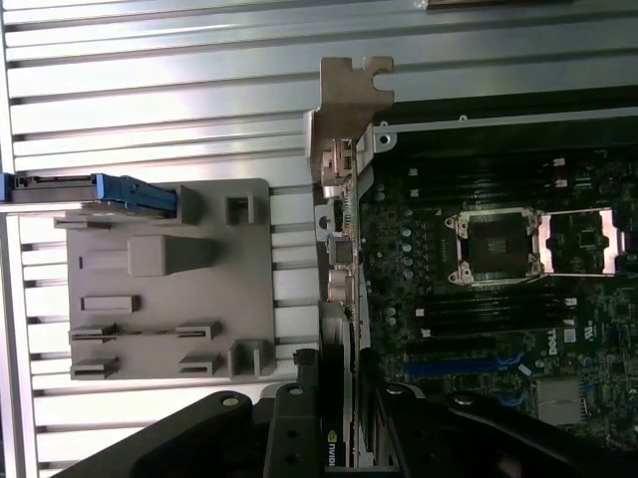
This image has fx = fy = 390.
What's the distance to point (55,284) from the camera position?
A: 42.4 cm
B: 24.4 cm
A
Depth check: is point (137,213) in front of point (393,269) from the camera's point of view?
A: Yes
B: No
A
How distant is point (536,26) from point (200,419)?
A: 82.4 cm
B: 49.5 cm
B
